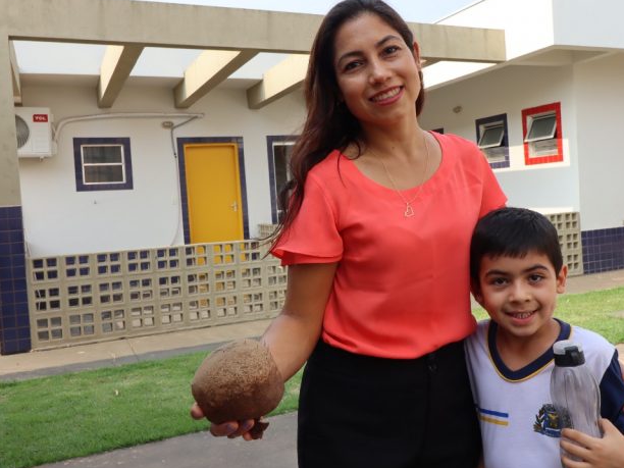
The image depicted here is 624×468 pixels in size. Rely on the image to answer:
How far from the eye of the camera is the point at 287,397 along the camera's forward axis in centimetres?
432

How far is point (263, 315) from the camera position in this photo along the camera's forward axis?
745cm

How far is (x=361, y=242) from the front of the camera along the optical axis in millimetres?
1279

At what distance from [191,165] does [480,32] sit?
5.09 meters

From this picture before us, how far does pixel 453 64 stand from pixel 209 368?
372 inches

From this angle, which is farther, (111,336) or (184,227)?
(184,227)

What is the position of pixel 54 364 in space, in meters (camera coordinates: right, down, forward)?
(-2.16, 1.10, 5.91)

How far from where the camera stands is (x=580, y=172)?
8.74 meters

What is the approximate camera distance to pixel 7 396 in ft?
16.1

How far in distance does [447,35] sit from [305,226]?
23.6 feet

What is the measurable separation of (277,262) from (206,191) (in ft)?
13.0

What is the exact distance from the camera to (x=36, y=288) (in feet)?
21.5

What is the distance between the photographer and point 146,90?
10591 mm

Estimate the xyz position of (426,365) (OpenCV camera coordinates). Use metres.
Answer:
(0.23, 0.26, 1.31)

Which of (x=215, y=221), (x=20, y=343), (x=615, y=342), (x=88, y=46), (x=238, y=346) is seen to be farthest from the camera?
(x=215, y=221)

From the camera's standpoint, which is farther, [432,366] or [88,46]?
[88,46]

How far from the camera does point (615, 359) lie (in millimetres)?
1282

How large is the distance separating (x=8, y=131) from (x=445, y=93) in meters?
7.59

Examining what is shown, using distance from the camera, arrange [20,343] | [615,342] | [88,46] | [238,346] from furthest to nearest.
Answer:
[88,46]
[20,343]
[615,342]
[238,346]

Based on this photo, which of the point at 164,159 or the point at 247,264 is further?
the point at 164,159

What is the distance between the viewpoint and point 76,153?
33.6ft

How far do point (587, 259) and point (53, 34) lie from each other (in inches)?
275

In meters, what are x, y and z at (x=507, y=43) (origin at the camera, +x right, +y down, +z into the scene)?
(2.51, -2.45, 8.34)
